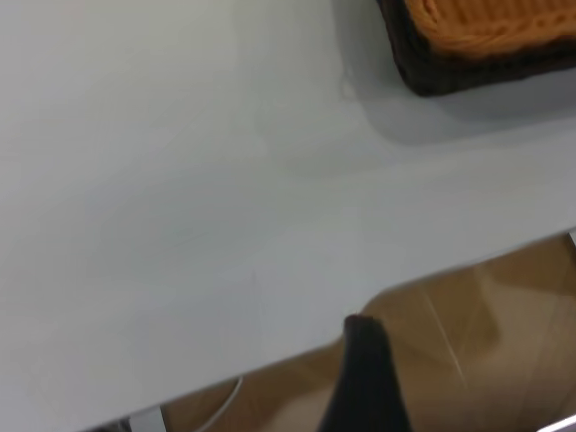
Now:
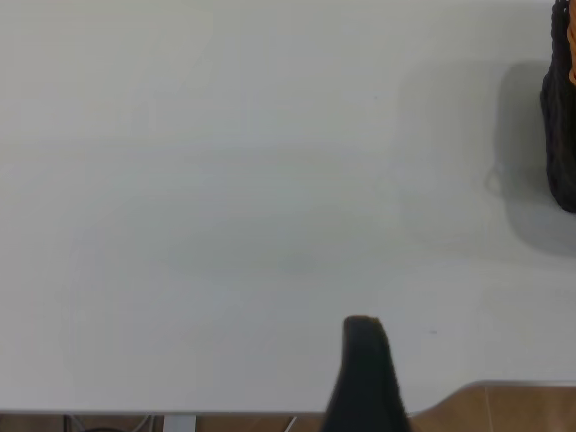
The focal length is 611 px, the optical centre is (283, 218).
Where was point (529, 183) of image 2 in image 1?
[380, 78]
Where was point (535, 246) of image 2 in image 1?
[401, 140]
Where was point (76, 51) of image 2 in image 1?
out of view
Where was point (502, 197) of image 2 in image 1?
[358, 101]
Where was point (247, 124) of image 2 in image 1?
[79, 99]
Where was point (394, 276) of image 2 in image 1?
[276, 213]
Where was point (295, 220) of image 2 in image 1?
[162, 187]
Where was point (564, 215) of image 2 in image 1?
[420, 101]
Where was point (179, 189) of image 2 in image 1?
[27, 192]
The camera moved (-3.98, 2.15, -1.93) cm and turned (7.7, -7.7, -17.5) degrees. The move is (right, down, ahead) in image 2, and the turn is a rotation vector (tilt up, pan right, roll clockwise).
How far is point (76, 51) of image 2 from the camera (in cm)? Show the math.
Match in image 1: out of view, so can't triangulate
Estimated depth ≈ 59.6 cm
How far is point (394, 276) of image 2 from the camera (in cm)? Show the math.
Match in image 1: (276, 213)
Lens distortion: small
Corrected for the turn = (276, 213) rotated by (-7.7, 7.7, 17.5) degrees = (347, 305)
Disparity in x = 347 − 394 = -47 px
Pixels from centre = 347 − 283 = 64 px
Depth = (focal length × move right − pixels from centre × move ahead) / disparity = (611 × (-3.98) − 64 × (-1.93)) / (-47) = (-2431.78 − (-123.52)) / (-47) = -2308.26 / (-47) = 49.1 cm
